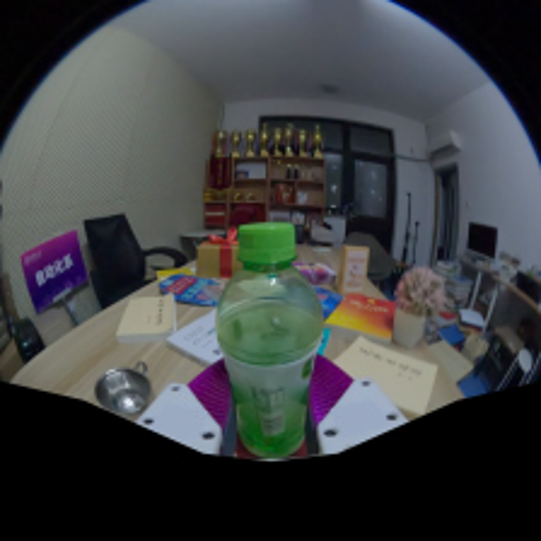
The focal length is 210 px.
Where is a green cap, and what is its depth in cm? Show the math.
Pixel: (266, 242)
Endpoints: (240, 243), (293, 243)
Span in the image = 293 - 240 = 53 px
Actual span ≈ 2.3 cm
Depth = focal length · actual span / span in the image = 210 · 2.3 / 53 = 9.1 cm
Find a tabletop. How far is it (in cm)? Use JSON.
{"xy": [146, 353], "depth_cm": 30.9}
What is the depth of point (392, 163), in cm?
276.9
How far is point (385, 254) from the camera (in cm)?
247.1
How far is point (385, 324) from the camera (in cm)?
40.9
